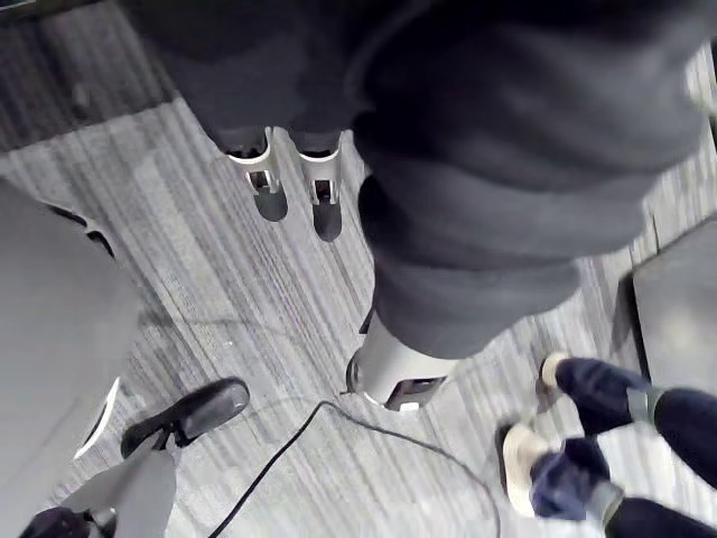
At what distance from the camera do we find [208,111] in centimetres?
7.9

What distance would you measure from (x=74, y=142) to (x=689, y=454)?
992 millimetres

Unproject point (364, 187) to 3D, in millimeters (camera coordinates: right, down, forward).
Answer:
(0, -20, 73)

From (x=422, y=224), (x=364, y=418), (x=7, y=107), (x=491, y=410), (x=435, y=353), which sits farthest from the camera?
(x=491, y=410)

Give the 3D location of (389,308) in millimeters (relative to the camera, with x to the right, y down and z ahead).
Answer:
(6, 7, 86)

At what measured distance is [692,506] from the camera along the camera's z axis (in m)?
1.03

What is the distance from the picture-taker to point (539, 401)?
2.600 ft

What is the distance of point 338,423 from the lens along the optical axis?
611 millimetres

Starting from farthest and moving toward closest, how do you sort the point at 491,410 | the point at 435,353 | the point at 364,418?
1. the point at 491,410
2. the point at 364,418
3. the point at 435,353

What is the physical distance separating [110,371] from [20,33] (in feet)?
1.72

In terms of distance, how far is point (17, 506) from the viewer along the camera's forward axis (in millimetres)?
109

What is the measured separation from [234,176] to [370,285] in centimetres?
28.0

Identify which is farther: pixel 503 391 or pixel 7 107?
pixel 503 391

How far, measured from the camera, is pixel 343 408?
2.009 feet

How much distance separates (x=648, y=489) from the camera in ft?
3.01

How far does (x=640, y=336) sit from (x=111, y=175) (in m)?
1.19

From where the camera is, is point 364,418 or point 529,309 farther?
point 364,418

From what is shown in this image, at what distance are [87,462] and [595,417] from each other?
2.921ft

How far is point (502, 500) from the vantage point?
30.66 inches

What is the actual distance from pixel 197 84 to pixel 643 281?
0.99 m

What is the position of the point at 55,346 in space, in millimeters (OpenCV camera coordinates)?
(-109, 23, 118)

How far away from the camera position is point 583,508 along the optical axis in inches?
24.16

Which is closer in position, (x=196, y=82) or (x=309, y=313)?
(x=196, y=82)
